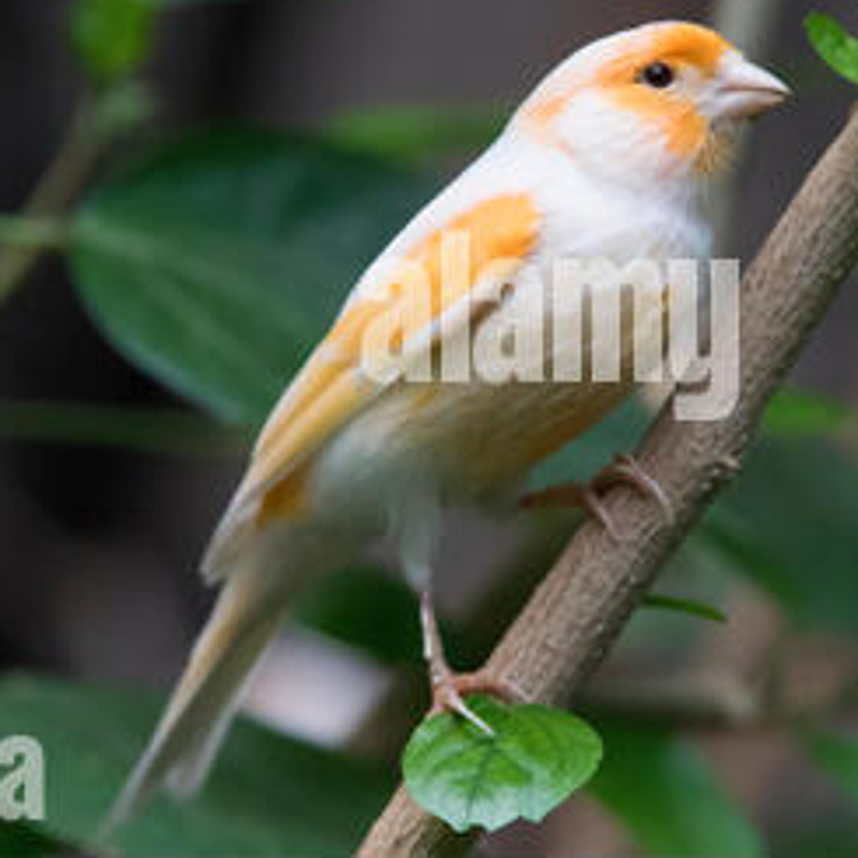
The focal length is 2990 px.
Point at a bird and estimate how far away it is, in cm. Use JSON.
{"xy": [460, 436], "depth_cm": 36.7}
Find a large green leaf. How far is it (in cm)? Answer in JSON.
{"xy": [106, 751], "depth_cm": 44.0}
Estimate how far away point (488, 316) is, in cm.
36.7
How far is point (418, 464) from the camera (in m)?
0.368
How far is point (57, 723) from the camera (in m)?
0.450
